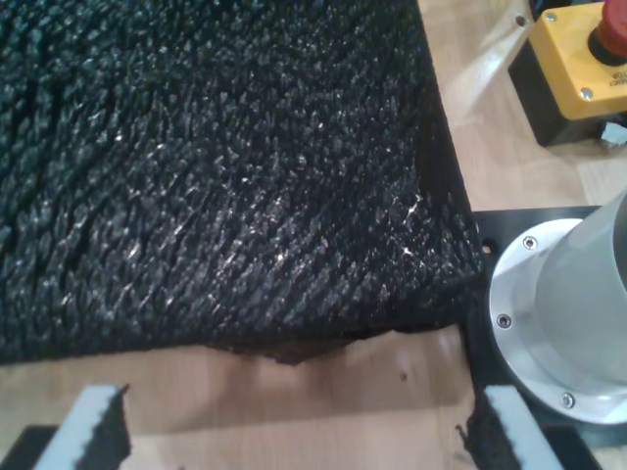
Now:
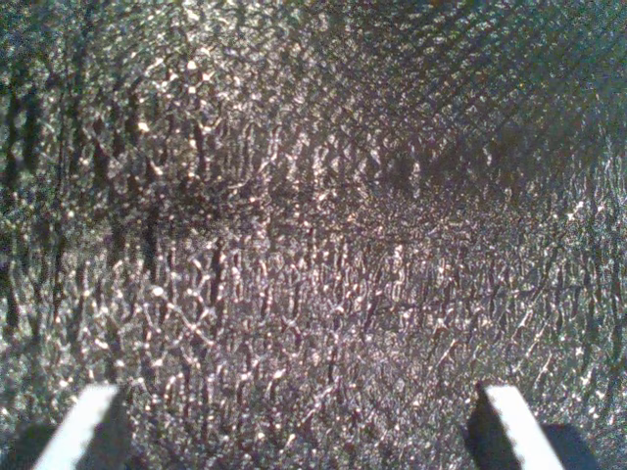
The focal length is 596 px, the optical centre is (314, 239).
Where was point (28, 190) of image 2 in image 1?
out of view
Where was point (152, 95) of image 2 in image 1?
out of view
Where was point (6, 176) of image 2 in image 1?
out of view
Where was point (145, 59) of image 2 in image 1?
out of view
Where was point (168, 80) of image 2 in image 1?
out of view
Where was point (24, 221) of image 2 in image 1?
out of view
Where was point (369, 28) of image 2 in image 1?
out of view
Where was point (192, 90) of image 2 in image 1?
out of view
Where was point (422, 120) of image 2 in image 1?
out of view
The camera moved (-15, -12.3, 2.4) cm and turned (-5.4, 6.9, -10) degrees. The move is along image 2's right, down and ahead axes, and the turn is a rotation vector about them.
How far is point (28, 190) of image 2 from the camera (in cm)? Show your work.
Match in image 1: out of view, so can't triangulate
Depth by eye ≈ 22.0 cm
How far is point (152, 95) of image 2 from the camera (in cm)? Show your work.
Match in image 1: out of view, so can't triangulate
Depth by eye ≈ 24.3 cm
